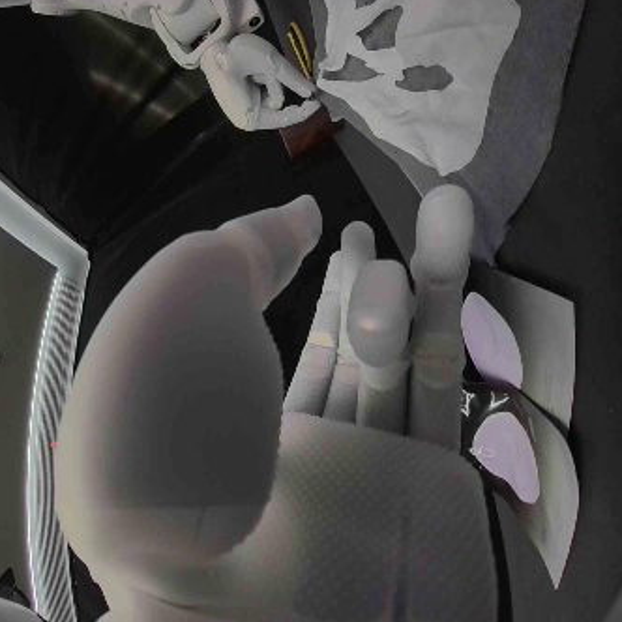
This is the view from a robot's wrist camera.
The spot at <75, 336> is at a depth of 1082 millimetres.
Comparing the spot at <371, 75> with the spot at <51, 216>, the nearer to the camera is the spot at <371, 75>.
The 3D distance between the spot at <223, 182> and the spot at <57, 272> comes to 1177 millimetres.
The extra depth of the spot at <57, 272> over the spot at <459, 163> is 863 millimetres.
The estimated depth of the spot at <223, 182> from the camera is 1015 millimetres.
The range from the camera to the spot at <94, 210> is 1116 millimetres.
